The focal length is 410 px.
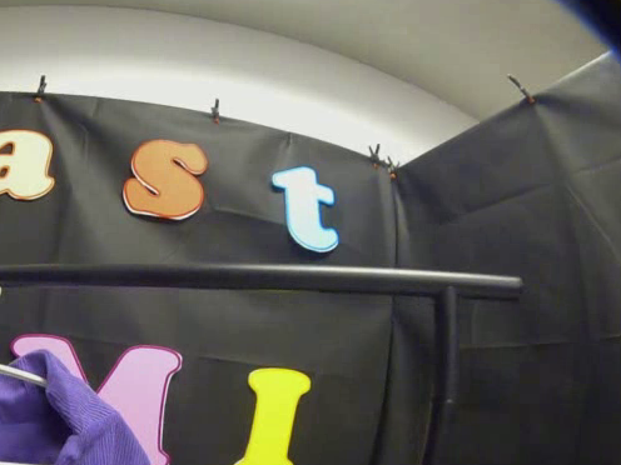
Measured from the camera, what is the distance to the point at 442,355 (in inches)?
8.88

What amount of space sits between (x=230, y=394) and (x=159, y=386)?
6.51 inches

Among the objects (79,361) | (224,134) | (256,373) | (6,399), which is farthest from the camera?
(224,134)

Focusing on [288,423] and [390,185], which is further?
[390,185]

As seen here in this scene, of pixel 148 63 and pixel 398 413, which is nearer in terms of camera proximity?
pixel 398 413

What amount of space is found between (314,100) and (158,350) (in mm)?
1510

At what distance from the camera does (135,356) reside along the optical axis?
69.6cm

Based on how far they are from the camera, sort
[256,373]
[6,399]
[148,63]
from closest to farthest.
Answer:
1. [6,399]
2. [256,373]
3. [148,63]

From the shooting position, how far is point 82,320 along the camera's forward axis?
0.670 m

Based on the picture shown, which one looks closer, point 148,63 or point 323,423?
point 323,423

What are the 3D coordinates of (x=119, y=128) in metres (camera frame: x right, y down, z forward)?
(-0.452, -0.325, 0.925)

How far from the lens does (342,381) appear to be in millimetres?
974

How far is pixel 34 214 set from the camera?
0.716 meters

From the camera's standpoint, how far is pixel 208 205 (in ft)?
3.128

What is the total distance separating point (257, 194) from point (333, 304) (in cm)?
37.3

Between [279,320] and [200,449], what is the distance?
0.381 meters

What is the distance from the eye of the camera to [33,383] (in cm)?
25.0

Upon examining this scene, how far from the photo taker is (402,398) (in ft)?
3.323

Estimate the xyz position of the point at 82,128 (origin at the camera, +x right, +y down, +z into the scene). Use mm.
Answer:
(-535, -332, 878)

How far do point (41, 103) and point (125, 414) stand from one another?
0.919 meters

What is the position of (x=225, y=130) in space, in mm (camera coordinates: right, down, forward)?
(-214, -332, 1111)

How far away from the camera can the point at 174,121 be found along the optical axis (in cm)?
103.0

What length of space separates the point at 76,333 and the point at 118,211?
0.330 metres
